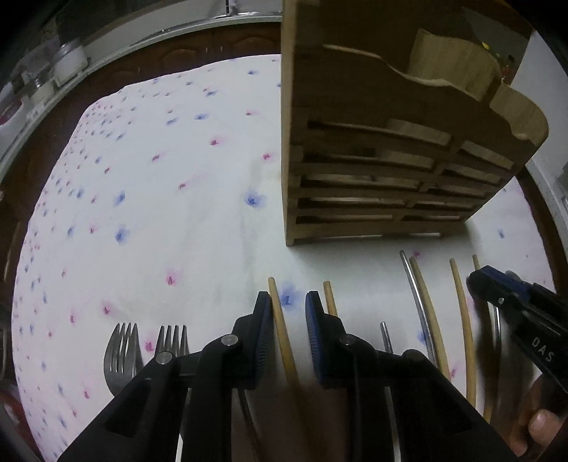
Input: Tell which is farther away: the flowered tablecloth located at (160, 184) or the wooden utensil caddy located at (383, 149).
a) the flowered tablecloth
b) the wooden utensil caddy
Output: a
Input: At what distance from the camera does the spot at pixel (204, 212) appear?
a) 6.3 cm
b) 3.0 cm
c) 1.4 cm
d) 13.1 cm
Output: d
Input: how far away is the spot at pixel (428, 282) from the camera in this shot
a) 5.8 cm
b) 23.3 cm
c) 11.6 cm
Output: c
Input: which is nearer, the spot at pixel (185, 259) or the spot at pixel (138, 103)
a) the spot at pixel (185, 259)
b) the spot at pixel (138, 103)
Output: a
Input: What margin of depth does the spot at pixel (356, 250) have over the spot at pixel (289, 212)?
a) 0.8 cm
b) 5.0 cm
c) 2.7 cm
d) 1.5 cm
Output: c
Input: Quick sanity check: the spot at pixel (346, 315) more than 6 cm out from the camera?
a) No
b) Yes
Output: b
